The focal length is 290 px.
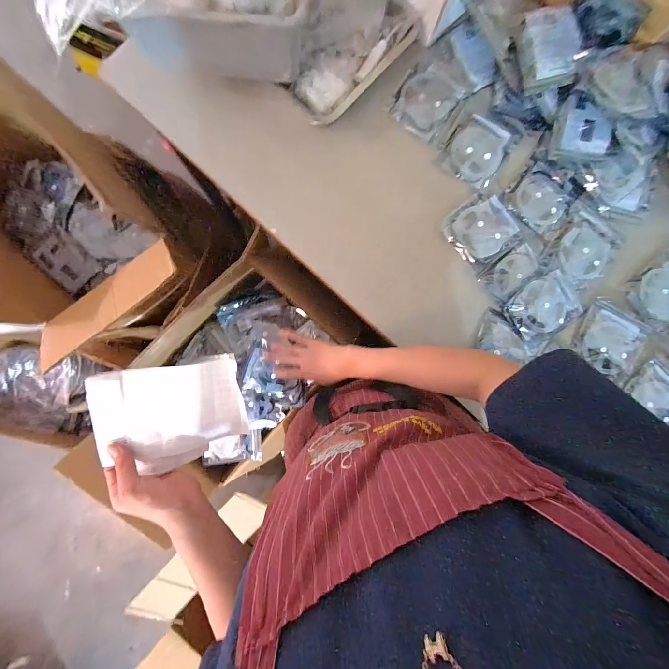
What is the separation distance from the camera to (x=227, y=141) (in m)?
0.599

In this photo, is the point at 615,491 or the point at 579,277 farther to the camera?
the point at 579,277

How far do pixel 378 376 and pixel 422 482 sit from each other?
28.1 cm

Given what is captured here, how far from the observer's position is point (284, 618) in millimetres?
189

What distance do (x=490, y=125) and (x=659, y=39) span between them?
0.999ft

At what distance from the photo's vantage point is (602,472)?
0.253 m

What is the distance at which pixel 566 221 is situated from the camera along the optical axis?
57.0cm

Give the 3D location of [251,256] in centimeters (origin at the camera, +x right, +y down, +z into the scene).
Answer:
(-16.6, -15.5, 57.8)

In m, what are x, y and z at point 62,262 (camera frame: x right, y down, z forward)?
(-0.725, -0.191, 0.775)

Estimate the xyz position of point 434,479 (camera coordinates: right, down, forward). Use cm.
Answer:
(7.6, 11.1, 22.1)

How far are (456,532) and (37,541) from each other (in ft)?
6.972

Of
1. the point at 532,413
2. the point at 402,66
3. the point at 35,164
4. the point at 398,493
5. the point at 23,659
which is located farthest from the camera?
the point at 23,659

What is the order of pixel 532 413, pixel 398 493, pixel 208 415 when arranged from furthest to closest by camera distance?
1. pixel 208 415
2. pixel 532 413
3. pixel 398 493

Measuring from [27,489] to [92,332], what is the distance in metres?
1.636

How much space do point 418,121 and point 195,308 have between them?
567 millimetres

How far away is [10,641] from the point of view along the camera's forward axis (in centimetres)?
131.1

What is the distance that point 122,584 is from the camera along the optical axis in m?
1.300

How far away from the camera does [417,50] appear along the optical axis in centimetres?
55.8

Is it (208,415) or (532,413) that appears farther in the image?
(208,415)

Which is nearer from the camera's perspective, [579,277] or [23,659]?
[579,277]

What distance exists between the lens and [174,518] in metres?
0.356

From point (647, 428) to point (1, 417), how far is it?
1.471m

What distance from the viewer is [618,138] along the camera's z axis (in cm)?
54.9
